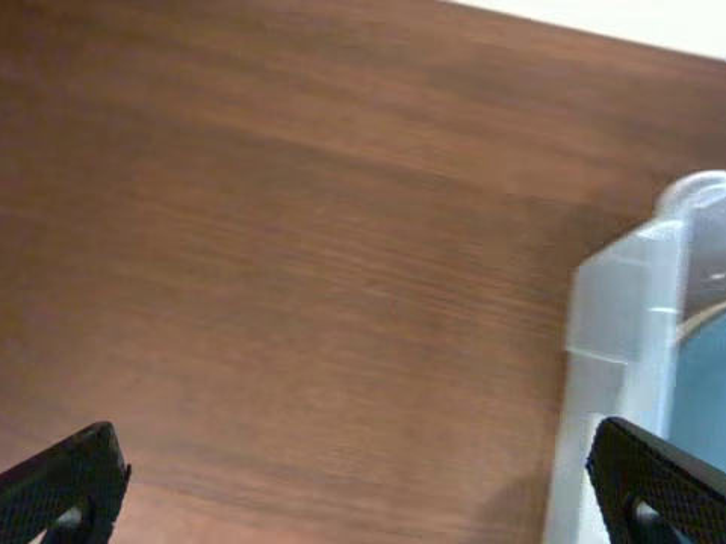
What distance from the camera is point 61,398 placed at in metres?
0.35

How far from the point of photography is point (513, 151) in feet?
1.26

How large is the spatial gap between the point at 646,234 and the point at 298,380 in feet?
0.79

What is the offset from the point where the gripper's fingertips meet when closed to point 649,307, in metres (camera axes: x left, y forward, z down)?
(-0.139, 0.139, -0.017)

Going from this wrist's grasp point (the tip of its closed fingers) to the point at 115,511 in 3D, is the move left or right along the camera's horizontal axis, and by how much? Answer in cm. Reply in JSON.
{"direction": "left", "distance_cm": 4.6}

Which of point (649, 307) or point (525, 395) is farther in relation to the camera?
point (525, 395)

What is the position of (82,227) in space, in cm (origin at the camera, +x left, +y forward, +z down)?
(21.3, 37.0, -3.4)

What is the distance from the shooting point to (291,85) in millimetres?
390

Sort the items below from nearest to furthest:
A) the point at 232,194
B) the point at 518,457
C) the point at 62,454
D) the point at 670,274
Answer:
the point at 62,454
the point at 670,274
the point at 518,457
the point at 232,194

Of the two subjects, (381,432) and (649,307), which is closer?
(649,307)

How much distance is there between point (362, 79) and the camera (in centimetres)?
39.1

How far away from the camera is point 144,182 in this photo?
1.234 feet

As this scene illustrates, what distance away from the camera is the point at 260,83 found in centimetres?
39.0

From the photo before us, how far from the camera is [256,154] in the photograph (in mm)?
381

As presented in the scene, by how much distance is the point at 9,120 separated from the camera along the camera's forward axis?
38.2 centimetres

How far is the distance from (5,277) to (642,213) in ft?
1.59

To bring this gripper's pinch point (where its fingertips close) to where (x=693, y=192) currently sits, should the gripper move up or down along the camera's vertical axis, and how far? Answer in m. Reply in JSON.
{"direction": "up", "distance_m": 0.073}

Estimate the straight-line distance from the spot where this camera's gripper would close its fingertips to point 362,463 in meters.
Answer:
0.27

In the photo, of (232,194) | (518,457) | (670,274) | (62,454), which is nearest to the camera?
(62,454)

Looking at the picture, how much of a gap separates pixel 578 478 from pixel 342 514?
16.9cm

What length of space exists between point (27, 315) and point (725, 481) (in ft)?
1.37

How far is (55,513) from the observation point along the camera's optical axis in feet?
0.24

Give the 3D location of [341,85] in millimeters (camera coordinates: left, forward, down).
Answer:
(17, 390, -149)

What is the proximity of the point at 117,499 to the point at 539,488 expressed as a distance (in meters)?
0.33

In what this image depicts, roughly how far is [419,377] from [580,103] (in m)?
0.25

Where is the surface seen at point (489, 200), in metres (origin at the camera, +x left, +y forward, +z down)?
(-0.097, 0.378, -0.055)

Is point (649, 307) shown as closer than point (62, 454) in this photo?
No
